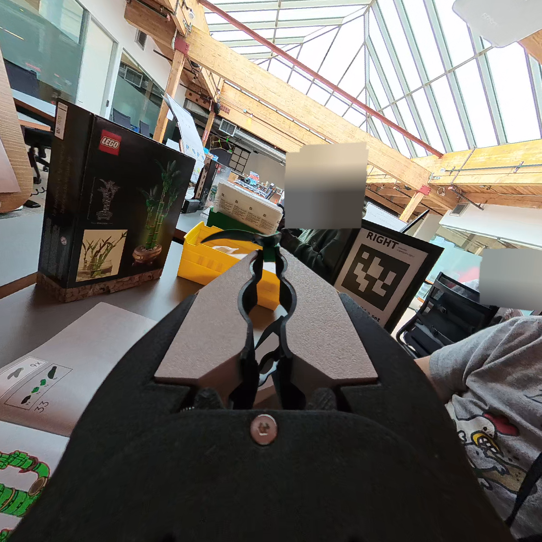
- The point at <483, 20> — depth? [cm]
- The estimated depth of the point at <483, 20> from the camera is 158.0 cm.
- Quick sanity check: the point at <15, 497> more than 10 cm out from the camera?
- Yes.
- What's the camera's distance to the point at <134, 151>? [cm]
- From the lens, the point at <134, 151> is about 31.9 cm away.
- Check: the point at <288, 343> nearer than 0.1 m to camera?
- Yes.
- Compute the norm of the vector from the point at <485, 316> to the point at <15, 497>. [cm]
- A straight line from the point at <485, 316> to the point at <15, 497> would be 195.6 cm long.
